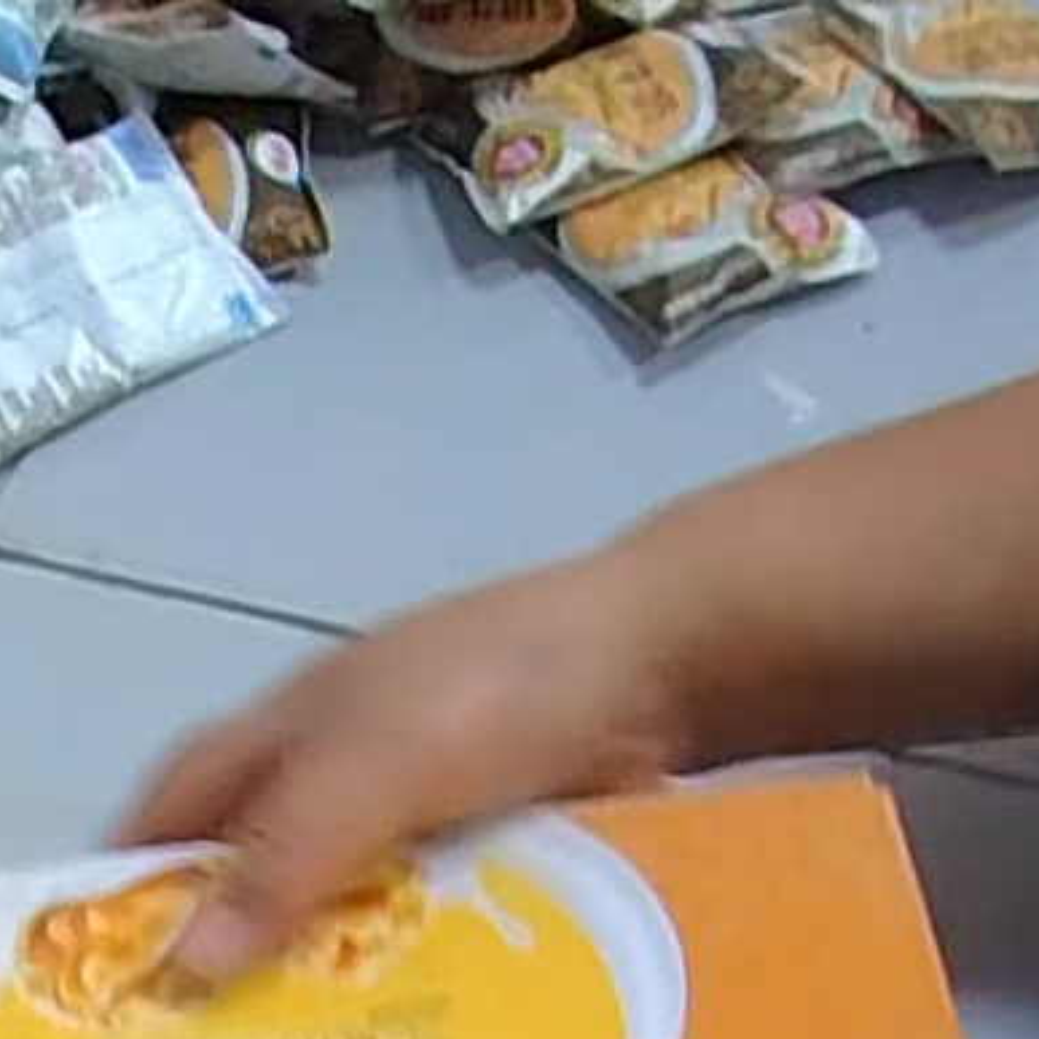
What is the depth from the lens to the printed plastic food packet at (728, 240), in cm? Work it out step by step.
Opposite edges: (537, 229), (877, 264)
True span parallel to the image plane ≈ 12.4 cm
Span in pixels = sqrt((877 - 537)^2 + (264 - 229)^2) = 342 px
Focal length ≈ 1730 px
Distance from the camera = focal length * true span / span in pixels = 1730 * 12.4 / 342 = 62.7 cm
